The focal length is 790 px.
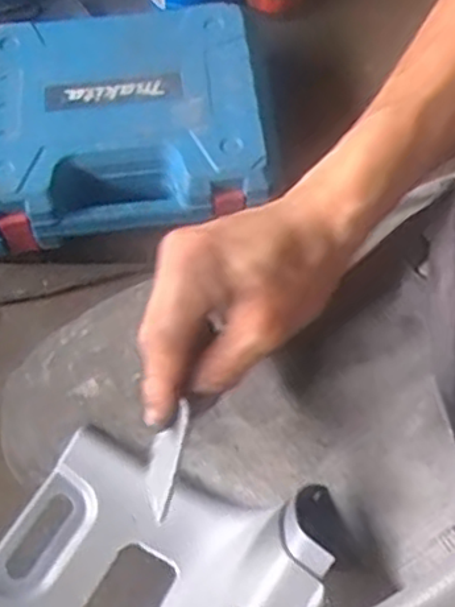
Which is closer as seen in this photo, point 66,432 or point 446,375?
point 446,375

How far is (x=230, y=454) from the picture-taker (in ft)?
1.563

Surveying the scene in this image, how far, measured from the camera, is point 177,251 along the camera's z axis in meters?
0.368

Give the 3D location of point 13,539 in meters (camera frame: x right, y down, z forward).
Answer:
(-0.127, 0.139, 0.462)

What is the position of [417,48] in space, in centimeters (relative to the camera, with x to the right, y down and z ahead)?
(9.5, -12.8, 39.8)

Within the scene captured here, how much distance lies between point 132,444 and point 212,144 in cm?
29.3

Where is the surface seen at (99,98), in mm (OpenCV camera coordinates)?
(-118, -188, 713)

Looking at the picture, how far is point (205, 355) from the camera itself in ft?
1.219

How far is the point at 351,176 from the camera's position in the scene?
386 mm

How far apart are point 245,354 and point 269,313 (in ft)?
0.072

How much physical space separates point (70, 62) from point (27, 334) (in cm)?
25.8

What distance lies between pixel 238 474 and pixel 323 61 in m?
0.543

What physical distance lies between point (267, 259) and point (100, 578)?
21.9cm

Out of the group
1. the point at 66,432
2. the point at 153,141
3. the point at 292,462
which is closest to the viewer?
the point at 292,462

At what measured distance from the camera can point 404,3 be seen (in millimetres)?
893

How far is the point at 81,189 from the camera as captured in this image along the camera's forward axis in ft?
2.211

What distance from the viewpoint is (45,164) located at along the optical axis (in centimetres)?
67.1

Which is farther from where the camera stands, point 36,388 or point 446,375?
point 36,388

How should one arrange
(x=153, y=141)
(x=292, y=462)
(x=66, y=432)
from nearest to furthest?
(x=292, y=462), (x=66, y=432), (x=153, y=141)

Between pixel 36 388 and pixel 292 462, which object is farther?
pixel 36 388

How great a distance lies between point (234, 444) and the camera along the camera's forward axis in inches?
18.63

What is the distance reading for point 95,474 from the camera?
1.587 ft

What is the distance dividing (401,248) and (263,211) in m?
0.087
